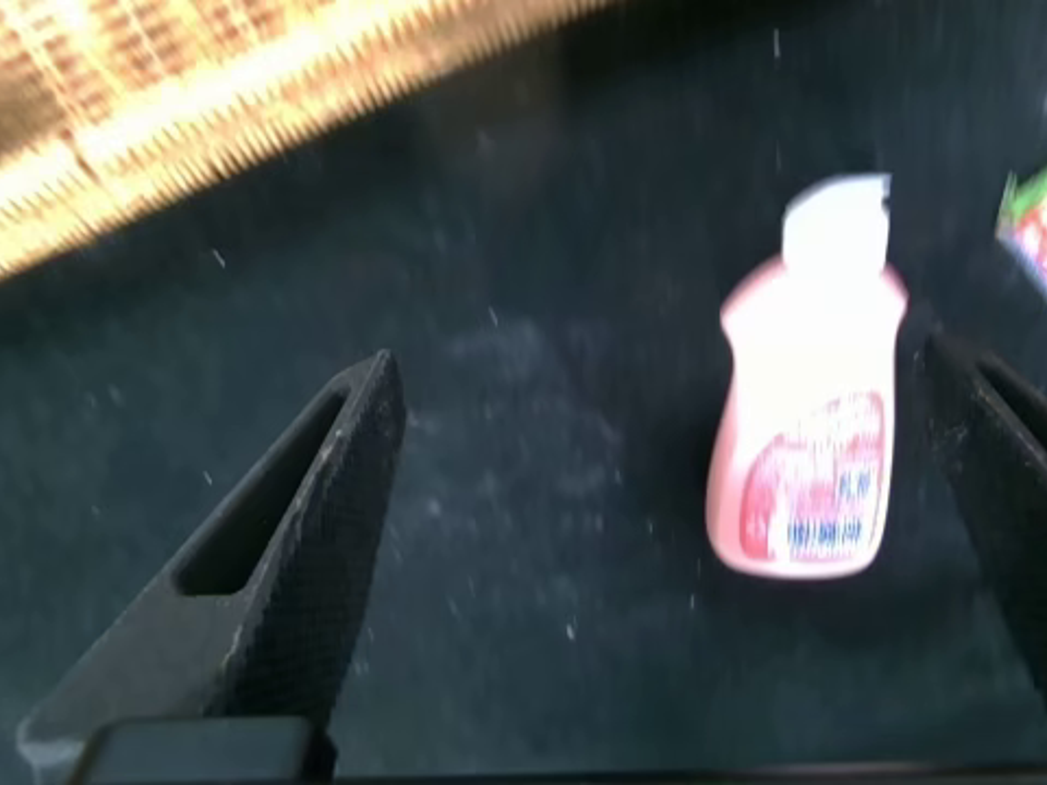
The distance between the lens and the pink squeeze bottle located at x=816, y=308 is 19.3 cm.
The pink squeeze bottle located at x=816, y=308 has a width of 4.6 cm.
